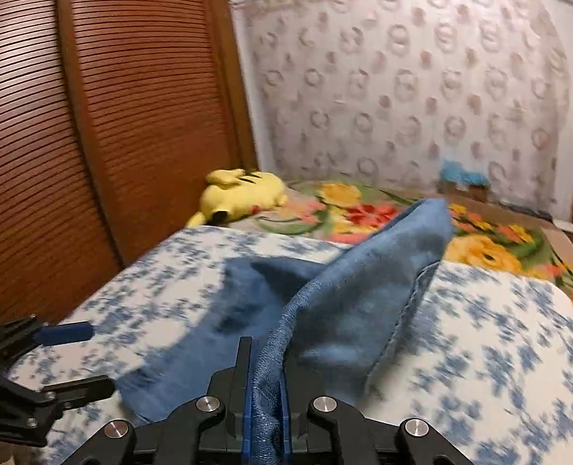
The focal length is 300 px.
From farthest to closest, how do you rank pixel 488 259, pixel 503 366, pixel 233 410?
pixel 488 259 > pixel 503 366 > pixel 233 410

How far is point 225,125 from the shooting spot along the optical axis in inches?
50.27

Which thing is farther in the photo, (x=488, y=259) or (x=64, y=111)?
(x=488, y=259)

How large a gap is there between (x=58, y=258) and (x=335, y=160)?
1842 millimetres

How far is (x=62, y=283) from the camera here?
0.699m

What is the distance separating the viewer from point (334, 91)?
189.3 cm

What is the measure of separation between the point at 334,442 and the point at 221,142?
1.316 metres

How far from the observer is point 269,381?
88mm

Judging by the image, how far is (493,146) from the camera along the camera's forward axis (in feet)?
5.011

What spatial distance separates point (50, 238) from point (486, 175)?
2.200m

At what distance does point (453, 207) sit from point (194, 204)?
1093 mm

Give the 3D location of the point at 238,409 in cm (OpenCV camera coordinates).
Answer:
(-1.3, 4.8, 7.2)

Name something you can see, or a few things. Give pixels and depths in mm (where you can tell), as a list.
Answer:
- slatted wooden wardrobe (25, 135): 557 mm
- jeans (344, 309)

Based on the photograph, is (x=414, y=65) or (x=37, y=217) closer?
(x=37, y=217)

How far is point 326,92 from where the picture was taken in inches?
75.66

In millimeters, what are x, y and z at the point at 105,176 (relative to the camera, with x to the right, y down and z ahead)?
(-542, -188, 797)

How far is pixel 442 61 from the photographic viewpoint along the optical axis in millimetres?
1467

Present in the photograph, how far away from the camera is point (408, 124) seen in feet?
5.784
